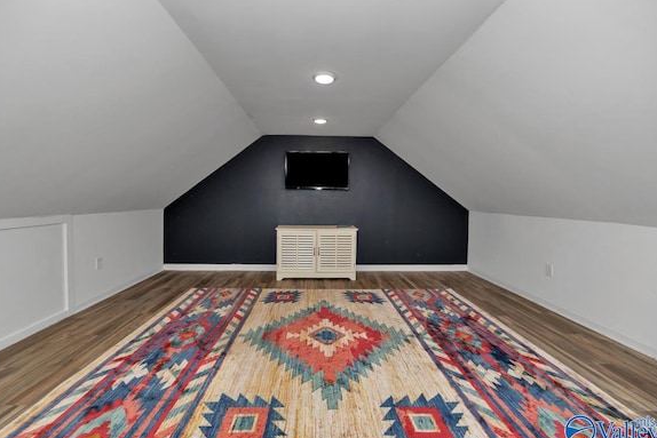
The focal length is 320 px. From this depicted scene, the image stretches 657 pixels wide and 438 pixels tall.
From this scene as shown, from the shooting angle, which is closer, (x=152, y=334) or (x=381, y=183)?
(x=152, y=334)

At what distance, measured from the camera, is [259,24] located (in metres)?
1.83

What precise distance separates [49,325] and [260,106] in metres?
2.75

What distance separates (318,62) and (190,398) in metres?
2.29

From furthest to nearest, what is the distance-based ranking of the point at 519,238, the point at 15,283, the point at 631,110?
the point at 519,238
the point at 15,283
the point at 631,110

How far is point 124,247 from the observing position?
3737 millimetres

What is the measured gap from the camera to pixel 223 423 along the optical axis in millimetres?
1537

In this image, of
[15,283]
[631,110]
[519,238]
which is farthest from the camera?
[519,238]

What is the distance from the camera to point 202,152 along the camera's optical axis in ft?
12.4

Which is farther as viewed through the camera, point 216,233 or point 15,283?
point 216,233

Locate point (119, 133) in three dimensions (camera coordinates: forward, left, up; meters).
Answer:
(2.32, 1.56, 0.64)

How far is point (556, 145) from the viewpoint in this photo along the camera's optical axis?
233 centimetres

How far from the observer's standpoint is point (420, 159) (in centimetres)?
438

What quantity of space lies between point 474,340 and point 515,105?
1744 mm

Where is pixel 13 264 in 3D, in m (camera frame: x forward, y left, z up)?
(2.31, 2.35, -0.34)

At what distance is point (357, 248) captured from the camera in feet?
16.1

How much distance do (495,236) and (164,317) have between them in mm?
4039

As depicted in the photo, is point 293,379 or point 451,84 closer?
point 293,379

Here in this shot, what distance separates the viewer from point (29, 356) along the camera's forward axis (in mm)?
2115

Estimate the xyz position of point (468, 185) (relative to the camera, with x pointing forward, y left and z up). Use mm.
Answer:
(4120, -1768, 422)

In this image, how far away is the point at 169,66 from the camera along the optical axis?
210cm

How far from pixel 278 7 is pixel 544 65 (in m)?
1.50

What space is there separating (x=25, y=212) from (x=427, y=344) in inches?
126
